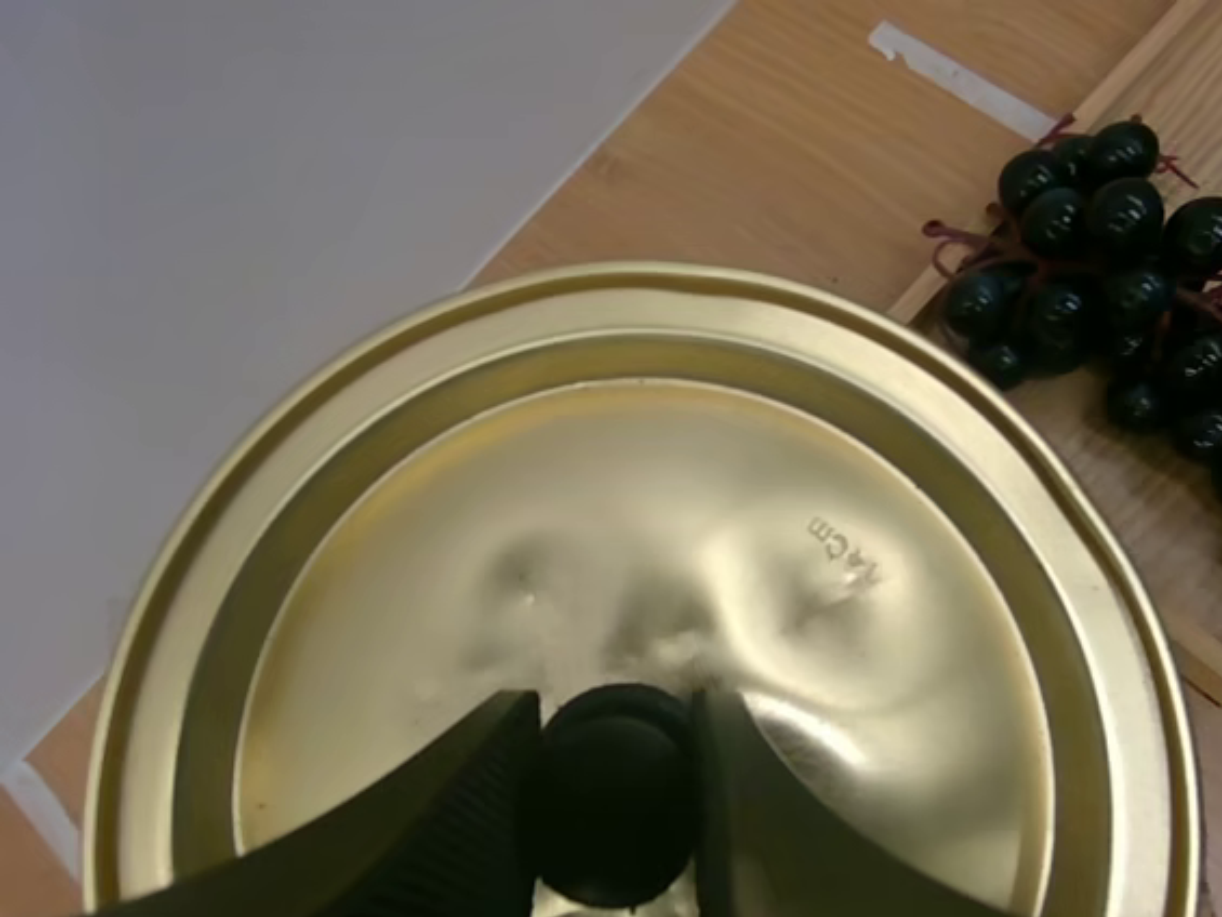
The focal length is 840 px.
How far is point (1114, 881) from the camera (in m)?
0.12
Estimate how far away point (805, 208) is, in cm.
32.5
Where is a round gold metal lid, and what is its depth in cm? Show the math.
Pixel: (671, 476)
Opposite edges: (162, 557), (1177, 684)
Apparent size = √((1177 - 162)² + (684 - 557)²) = 1023 px
Physical size ≈ 16.1 cm
Distance = focal length × physical size / apparent size = 840 × 16.1 / 1023 = 13.2 cm
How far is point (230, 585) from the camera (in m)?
0.14
